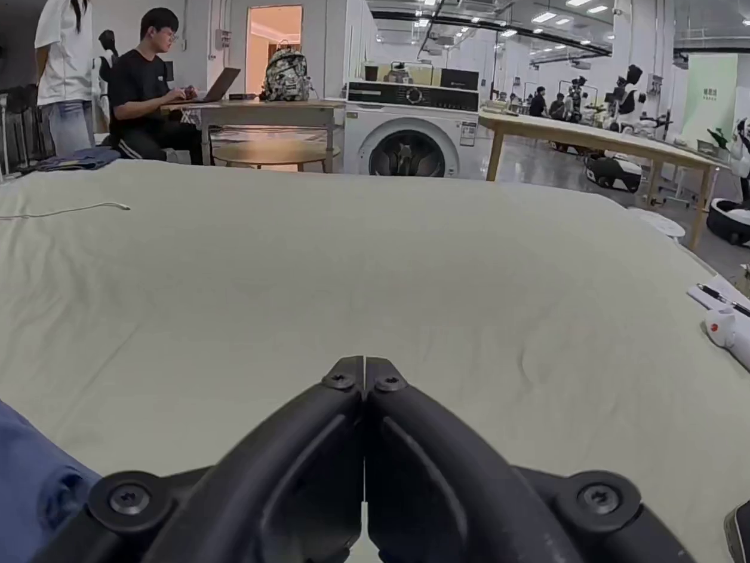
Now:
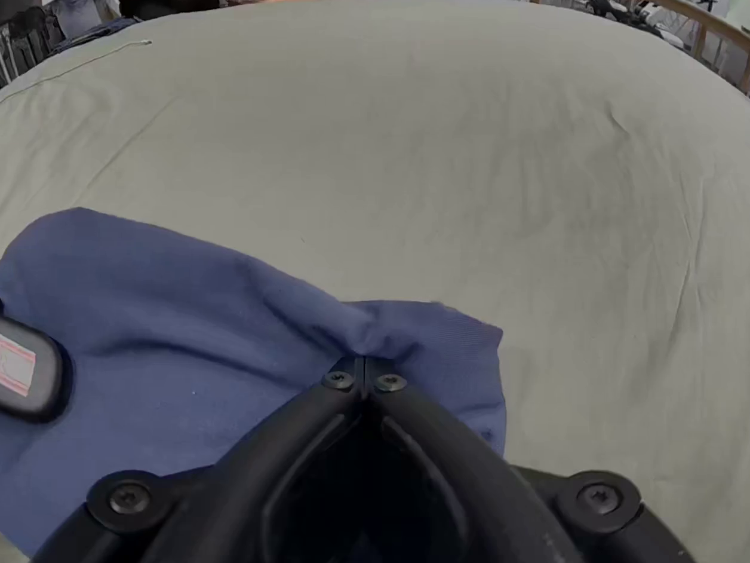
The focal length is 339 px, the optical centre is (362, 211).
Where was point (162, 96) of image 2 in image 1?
[135, 308]
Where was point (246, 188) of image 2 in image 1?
[204, 446]
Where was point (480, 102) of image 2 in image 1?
[399, 364]
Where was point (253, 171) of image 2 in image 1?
[209, 431]
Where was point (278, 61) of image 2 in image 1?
[236, 288]
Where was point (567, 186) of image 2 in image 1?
hidden
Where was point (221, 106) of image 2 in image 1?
[185, 344]
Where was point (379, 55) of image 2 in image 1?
[324, 294]
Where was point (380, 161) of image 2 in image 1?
hidden
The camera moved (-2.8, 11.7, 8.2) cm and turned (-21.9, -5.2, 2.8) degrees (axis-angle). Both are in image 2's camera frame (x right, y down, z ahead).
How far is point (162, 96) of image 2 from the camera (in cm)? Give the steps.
In image 1: (135, 308)
Lens distortion: too large to triangulate
Estimated depth ≈ 32.2 cm
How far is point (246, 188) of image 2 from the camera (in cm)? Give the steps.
In image 1: (204, 446)
Lens distortion: too large to triangulate
Estimated depth ≈ 20.3 cm
